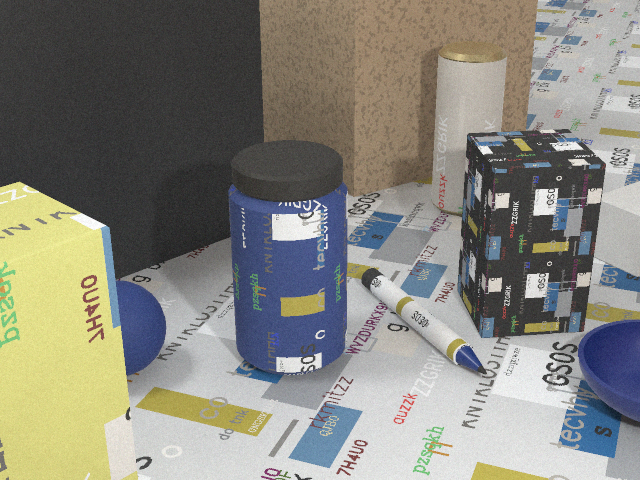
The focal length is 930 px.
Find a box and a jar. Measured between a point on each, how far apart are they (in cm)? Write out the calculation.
Box: at (528, 231), depth ≈ 56.4 cm
Jar: at (289, 255), depth ≈ 51.7 cm
Offset across the image ≈ 14.3 cm
Depth offset = 56.4 - 51.7 = 4.7 cm
Distance = √(offset across the image² + depth offset²) = √(14.3² + 4.7²) = 15.1 cm
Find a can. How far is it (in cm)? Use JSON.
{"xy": [464, 112], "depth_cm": 72.5}
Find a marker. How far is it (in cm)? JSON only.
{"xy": [422, 320], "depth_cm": 59.0}
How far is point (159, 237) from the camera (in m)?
0.685
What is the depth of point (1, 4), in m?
0.549
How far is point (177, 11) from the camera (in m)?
0.634
